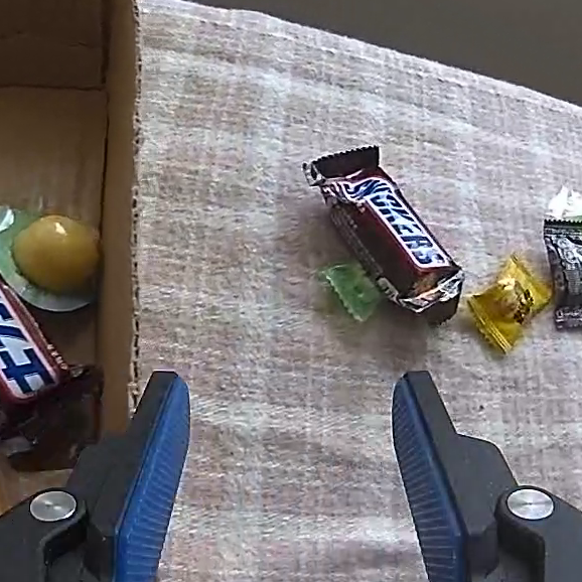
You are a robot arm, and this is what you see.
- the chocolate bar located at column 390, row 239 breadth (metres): 0.030
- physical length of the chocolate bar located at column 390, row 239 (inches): 3.2
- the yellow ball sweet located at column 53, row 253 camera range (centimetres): 19.5
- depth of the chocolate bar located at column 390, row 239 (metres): 0.235
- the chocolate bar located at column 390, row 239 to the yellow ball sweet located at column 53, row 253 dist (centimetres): 12.3
